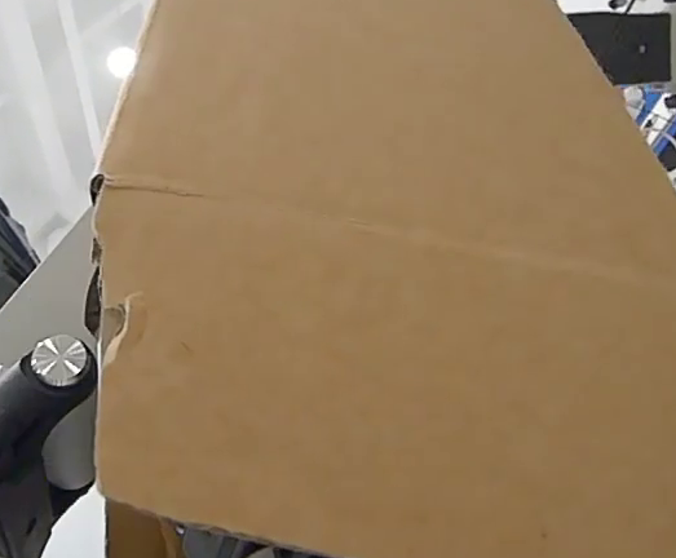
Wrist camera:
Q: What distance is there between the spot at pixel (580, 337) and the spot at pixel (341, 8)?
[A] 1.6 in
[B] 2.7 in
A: B
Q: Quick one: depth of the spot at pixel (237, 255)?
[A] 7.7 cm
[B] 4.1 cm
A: A
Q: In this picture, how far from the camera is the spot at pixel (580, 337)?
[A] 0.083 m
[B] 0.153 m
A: A
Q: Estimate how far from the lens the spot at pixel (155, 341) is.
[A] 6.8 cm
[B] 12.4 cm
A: A
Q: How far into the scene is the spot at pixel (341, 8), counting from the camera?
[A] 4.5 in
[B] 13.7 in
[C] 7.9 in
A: A
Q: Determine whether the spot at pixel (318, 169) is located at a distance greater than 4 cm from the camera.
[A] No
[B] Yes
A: B
